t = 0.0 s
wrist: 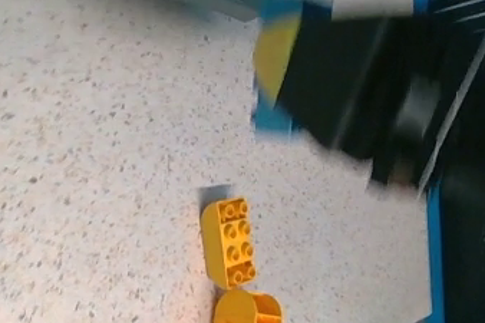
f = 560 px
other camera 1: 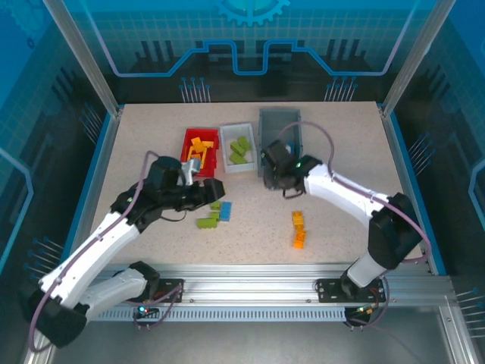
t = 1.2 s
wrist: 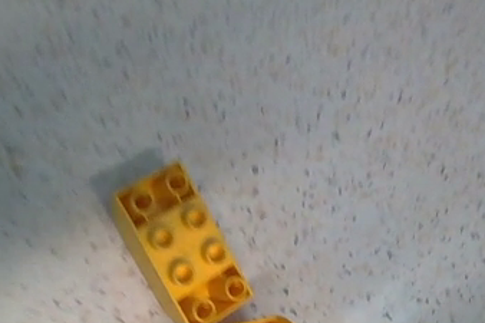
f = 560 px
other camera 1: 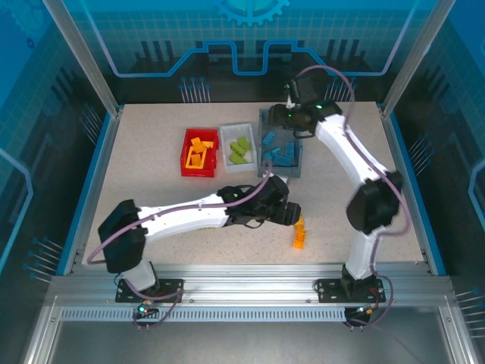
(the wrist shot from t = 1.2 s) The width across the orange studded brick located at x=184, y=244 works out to 3 centimeters.
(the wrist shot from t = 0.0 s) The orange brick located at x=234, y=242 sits 40 centimeters from the camera.
